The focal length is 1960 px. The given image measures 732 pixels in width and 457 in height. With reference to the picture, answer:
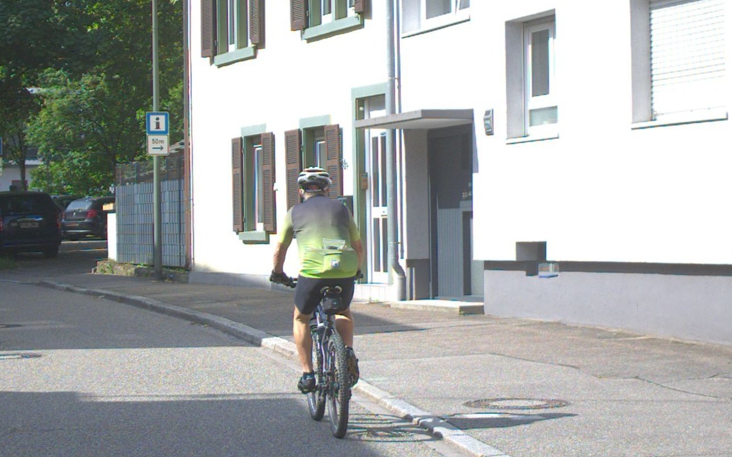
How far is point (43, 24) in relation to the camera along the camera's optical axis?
144ft

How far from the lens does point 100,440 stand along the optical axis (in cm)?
1265

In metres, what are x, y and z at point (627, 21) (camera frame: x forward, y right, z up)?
(20.11, 2.66, 2.10)

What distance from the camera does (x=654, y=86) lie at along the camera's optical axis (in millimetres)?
19751

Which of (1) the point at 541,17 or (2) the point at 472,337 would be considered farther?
(1) the point at 541,17

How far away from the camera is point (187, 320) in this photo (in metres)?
25.4

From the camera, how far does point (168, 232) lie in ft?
125

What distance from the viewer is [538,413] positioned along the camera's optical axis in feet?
46.0

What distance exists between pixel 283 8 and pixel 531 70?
9067 mm

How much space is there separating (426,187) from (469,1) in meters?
2.54

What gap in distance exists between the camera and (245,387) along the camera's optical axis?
53.6 ft

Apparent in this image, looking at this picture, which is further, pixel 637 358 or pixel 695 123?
pixel 695 123

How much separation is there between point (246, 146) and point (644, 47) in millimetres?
13773

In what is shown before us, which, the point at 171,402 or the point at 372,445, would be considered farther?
the point at 171,402

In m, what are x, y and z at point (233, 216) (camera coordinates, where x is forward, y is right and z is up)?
(33.31, -2.25, 0.21)

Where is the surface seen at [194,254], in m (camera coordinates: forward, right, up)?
(36.24, -3.17, -0.47)

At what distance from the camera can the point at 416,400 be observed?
49.5 ft

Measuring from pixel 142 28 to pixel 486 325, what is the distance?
3469 centimetres

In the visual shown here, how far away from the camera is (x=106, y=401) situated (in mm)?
15220

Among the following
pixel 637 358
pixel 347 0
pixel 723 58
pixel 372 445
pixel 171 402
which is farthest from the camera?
pixel 347 0

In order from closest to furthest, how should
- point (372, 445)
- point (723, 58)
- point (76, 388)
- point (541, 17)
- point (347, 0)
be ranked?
point (372, 445) → point (76, 388) → point (723, 58) → point (541, 17) → point (347, 0)

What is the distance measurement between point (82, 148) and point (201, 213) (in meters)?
31.5

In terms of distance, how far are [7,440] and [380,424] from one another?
8.61ft
